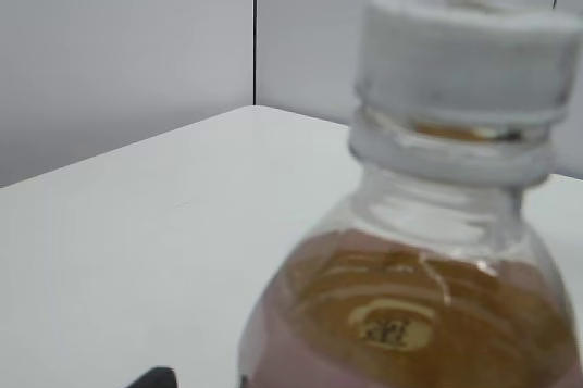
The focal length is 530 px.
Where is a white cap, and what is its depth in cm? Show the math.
Position in the image: (446, 64)
Edges: (361, 53), (574, 75)
Span in pixels = √((574 − 361)² + (75 − 53)²) = 214 px
Actual span ≈ 24.1 cm
Distance from the camera = focal length × actual span / span in pixels = 530 × 24.1 / 214 = 59.7 cm
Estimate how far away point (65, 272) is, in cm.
35.1
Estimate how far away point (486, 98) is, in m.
0.608
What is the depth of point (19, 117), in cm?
51.8
